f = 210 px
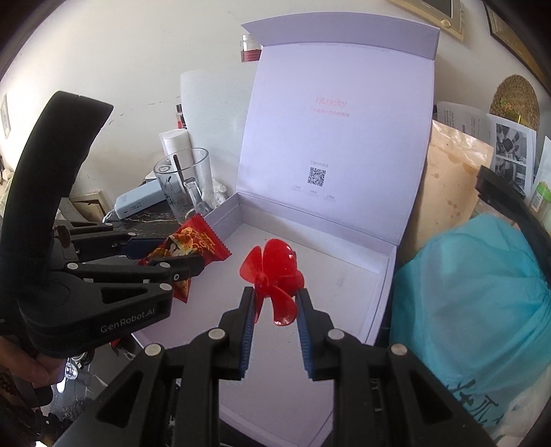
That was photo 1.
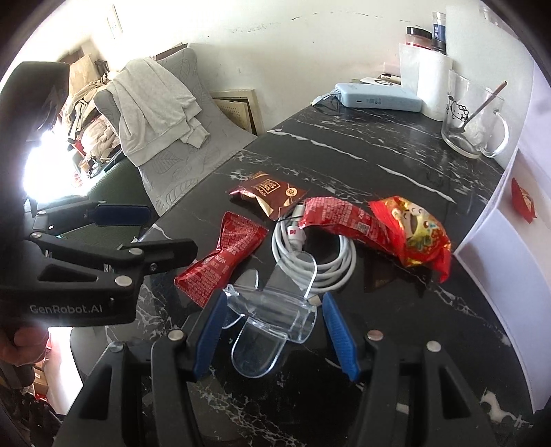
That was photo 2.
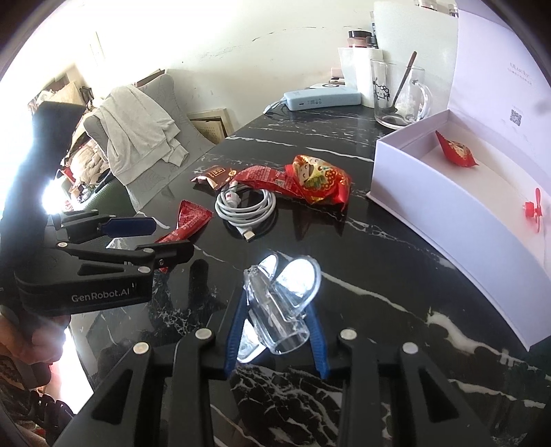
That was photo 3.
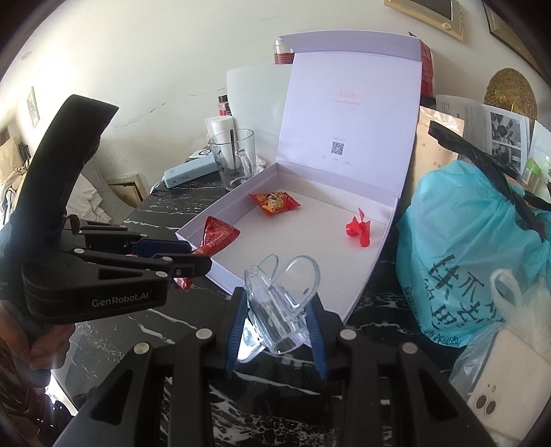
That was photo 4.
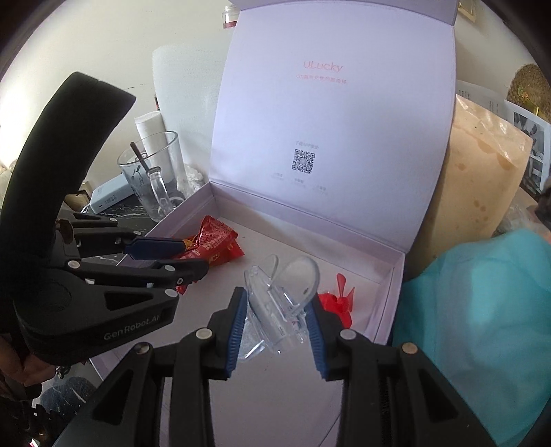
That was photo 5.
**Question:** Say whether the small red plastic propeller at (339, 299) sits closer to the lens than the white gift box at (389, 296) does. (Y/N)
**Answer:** N

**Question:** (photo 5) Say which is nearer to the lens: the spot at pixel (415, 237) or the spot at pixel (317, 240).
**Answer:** spot at pixel (415, 237)

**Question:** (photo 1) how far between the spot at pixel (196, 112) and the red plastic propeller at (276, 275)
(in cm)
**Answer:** 32.5

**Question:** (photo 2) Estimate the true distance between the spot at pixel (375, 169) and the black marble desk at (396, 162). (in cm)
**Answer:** 3.3

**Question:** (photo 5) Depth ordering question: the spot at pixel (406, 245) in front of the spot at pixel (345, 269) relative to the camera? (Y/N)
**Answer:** Y

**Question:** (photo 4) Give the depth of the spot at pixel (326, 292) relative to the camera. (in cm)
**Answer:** 23.9

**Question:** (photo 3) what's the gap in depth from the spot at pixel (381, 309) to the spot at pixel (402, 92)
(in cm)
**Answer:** 8.5

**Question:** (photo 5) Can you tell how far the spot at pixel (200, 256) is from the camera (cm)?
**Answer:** 18.2

